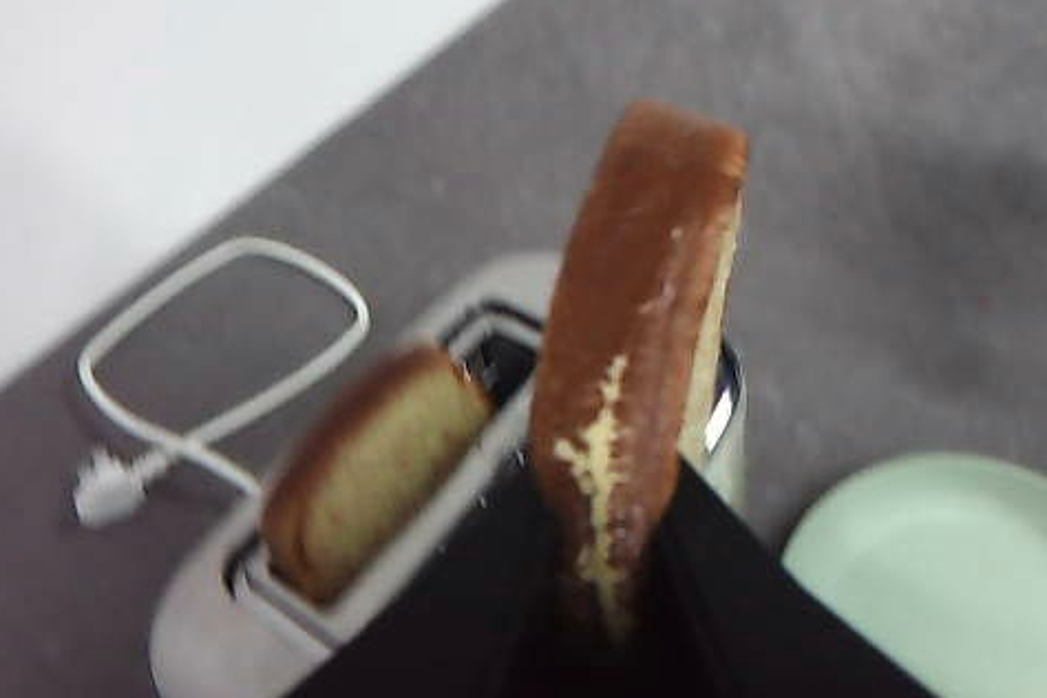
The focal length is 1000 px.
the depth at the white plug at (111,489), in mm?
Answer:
Maybe 622 mm.
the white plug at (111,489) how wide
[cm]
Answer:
Looks like 4.1 cm.
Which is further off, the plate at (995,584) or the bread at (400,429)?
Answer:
The plate, I'd say.
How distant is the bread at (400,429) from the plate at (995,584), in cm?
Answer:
Roughly 34.4 cm.
